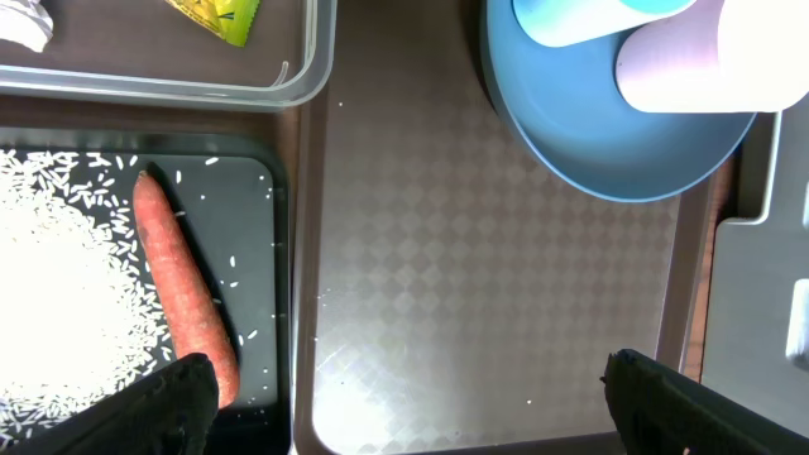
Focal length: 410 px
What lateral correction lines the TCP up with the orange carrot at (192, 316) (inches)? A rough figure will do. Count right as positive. -4
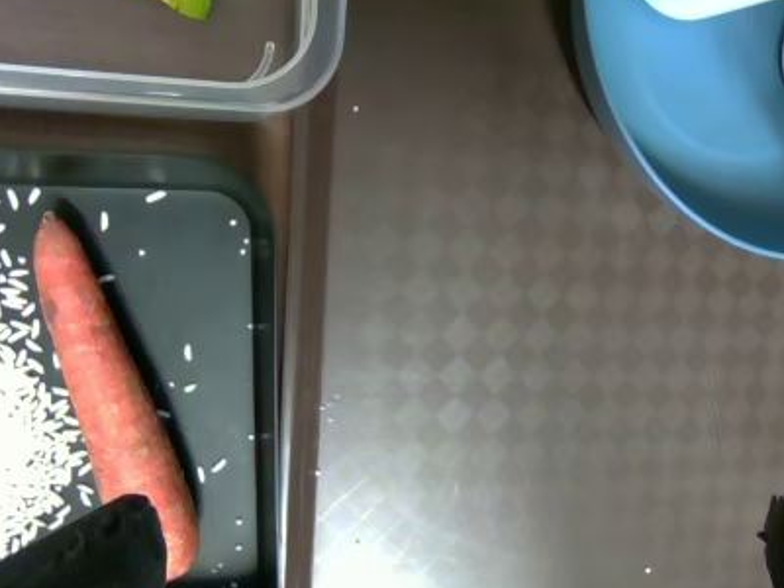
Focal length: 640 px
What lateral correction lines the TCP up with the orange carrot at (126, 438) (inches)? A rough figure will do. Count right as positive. -4
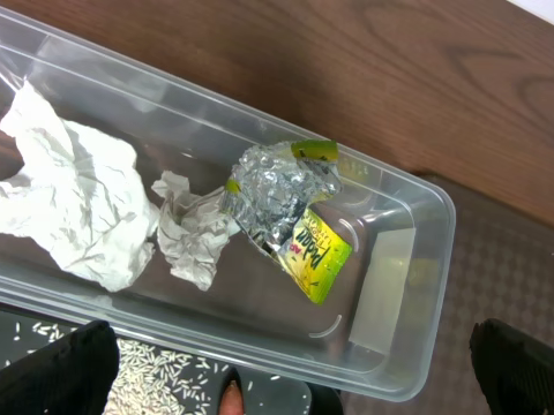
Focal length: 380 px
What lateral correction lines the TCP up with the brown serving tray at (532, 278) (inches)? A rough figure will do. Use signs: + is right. +9
